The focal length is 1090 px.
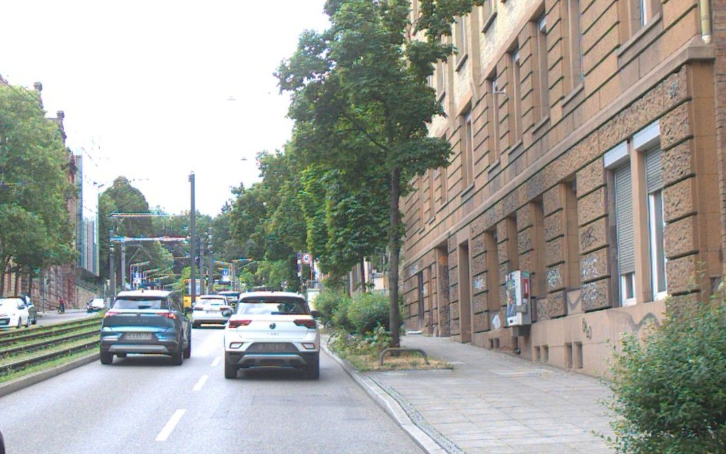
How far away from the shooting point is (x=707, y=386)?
17.9 ft

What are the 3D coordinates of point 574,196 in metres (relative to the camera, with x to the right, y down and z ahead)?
(3.71, -0.50, 19.45)

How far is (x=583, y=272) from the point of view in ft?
59.5

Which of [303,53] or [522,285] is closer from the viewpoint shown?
[303,53]

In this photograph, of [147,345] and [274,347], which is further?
[147,345]

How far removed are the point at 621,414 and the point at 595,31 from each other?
12.8 meters

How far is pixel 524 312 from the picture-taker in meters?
21.5

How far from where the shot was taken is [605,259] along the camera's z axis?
1706 centimetres

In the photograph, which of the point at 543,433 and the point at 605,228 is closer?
the point at 543,433

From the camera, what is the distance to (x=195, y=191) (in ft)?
239

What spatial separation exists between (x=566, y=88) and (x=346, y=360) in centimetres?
736

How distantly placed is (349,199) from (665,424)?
21.5 meters

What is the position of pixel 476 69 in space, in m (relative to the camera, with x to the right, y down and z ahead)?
(2.78, -3.68, 27.18)

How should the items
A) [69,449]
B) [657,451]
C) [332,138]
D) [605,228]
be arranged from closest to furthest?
[657,451]
[69,449]
[605,228]
[332,138]

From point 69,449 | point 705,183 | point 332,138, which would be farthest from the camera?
point 332,138

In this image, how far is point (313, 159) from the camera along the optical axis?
22.8 m

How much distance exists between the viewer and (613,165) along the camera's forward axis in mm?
16835

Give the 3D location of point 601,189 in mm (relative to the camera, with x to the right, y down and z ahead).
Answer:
(3707, -547, 17239)

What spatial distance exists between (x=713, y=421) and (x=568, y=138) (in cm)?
1377

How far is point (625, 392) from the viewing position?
592cm

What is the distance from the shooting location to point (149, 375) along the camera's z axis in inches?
792

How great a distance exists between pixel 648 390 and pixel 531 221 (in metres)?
16.2

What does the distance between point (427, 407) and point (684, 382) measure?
8588 millimetres
